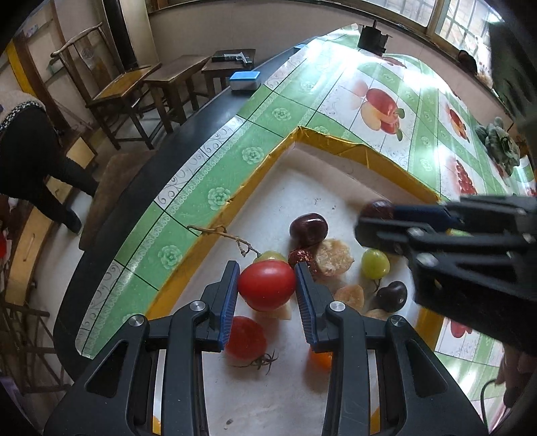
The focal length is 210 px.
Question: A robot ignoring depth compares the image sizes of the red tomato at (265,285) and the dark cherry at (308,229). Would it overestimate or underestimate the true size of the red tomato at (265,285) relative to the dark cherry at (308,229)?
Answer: Overestimate.

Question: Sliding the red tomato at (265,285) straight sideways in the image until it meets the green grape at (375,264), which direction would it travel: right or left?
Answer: Right.

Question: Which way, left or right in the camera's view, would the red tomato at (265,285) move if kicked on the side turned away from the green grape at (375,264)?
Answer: Right.

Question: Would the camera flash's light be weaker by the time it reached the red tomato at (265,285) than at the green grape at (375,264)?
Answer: No.

